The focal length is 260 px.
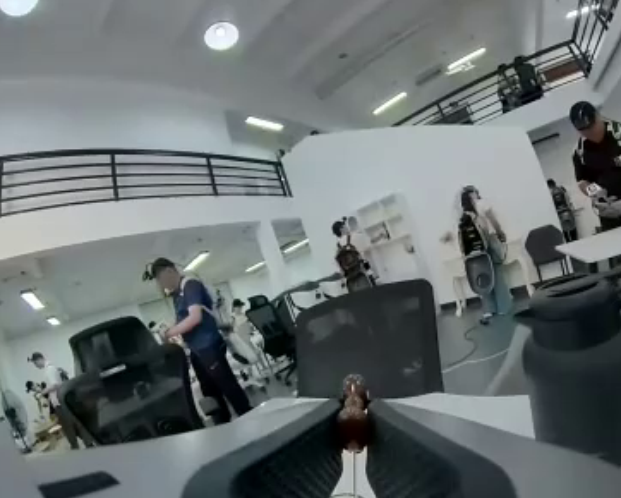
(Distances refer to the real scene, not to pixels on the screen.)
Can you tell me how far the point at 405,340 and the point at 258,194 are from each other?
4.335m

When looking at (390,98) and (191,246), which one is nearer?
(191,246)

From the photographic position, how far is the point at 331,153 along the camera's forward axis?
163.19 inches

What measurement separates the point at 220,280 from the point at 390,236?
374.2 centimetres

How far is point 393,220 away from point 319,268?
1625 millimetres

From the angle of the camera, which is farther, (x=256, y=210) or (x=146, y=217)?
(x=256, y=210)

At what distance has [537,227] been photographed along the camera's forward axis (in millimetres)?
2321

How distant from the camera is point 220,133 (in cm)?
468.3

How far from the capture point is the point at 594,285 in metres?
0.150

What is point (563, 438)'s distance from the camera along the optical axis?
0.473 feet

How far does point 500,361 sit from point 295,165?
4328 mm

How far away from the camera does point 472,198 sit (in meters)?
2.374

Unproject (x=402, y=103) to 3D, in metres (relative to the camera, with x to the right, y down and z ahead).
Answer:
(2.157, -3.692, 5.875)

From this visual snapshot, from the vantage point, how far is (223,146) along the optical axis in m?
4.625

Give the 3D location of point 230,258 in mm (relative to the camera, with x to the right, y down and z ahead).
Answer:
(-1693, 183, 5521)

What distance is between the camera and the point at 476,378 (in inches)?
55.44

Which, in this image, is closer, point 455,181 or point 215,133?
point 455,181
